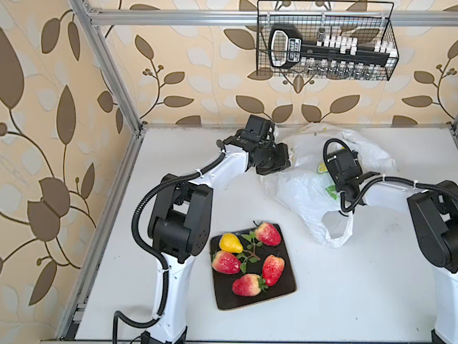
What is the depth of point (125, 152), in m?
1.227
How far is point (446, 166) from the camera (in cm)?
110.6
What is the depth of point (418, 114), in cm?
122.0
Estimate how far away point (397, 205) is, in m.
0.654
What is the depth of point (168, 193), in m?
0.581
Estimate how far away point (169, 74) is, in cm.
110.5
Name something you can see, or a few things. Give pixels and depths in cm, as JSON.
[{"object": "back wire basket", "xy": [289, 47], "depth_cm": 85.6}]
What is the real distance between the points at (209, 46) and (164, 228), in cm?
63.6
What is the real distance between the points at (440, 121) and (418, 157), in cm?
22.3
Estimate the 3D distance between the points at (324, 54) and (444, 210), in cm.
47.6
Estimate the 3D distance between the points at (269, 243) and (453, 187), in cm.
49.5
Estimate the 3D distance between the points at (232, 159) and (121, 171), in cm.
64.9
